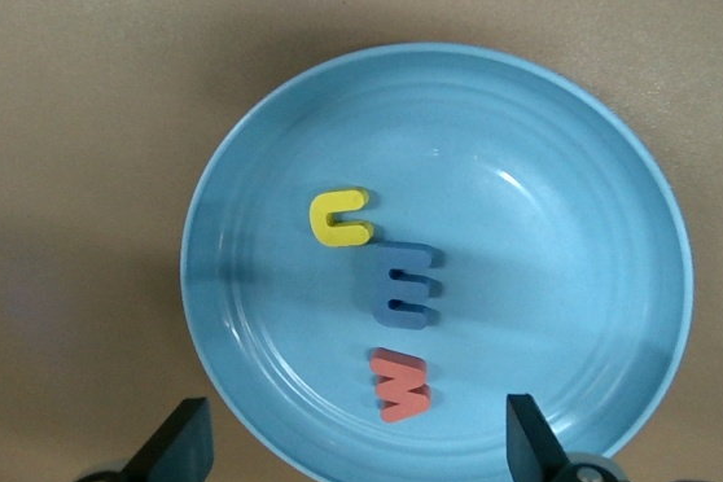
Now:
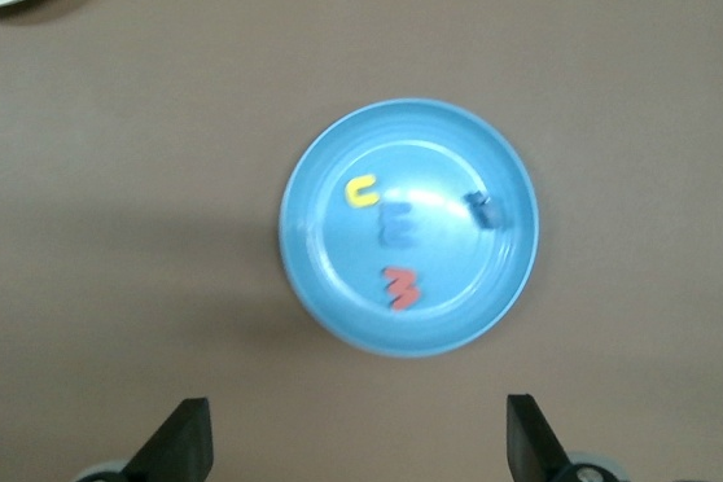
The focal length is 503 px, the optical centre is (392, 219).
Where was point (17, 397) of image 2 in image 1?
out of view
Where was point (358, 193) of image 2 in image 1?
[331, 217]
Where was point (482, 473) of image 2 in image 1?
out of view
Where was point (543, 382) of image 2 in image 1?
out of view
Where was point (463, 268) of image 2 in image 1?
[518, 371]
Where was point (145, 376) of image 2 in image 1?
[17, 442]
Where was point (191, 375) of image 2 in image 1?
[80, 451]
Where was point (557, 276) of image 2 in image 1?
[701, 403]
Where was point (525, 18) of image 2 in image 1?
out of view
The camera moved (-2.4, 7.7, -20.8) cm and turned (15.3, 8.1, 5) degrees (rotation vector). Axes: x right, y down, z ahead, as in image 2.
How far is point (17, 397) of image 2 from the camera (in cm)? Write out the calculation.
In image 1: out of view, so can't triangulate
Depth by eye ≈ 40.5 cm
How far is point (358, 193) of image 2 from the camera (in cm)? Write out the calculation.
In image 1: (331, 217)
Lens distortion: small
With the camera's turn undone = (331, 217) rotated by (-15.3, -8.1, -5) degrees = (259, 366)
Shift in y = 366 - 193 = 173 px
Pixels from centre = 366 - 219 = 147 px
Depth = (focal length · move down - pixels from centre · move ahead) / shift = (503 · 7.7 - 147 · (-20.8)) / 173 = (3873.1 - (-3057.6)) / 173 = 6930.7 / 173 = 40.1 cm
